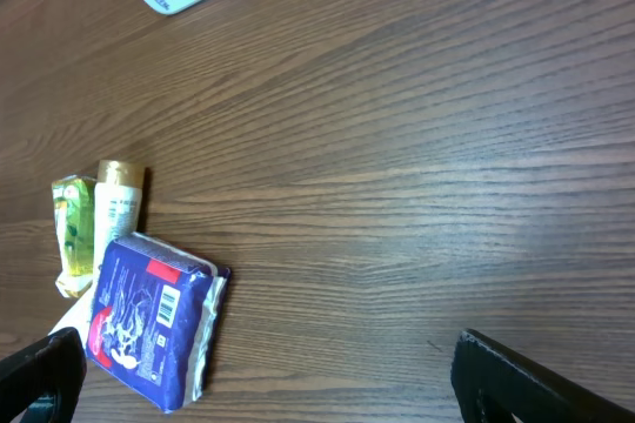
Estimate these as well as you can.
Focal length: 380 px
Is the green packet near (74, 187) left or right of the gripper, and by how much, in m? No need to be exact. Laterally, the green packet lies away from the gripper tips by 0.22m to the left.
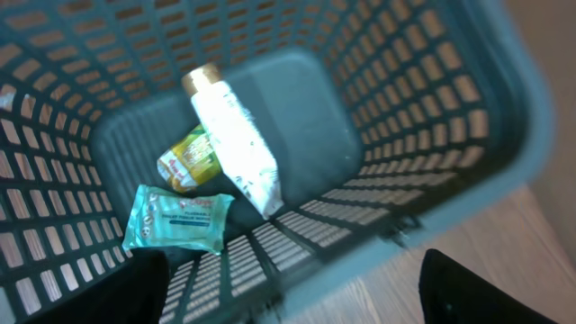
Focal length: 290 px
Is the green packet left or right of the gripper, and by how much, in m? No need to be exact. Laterally, the green packet lies away from the gripper tips by 0.15m to the left.
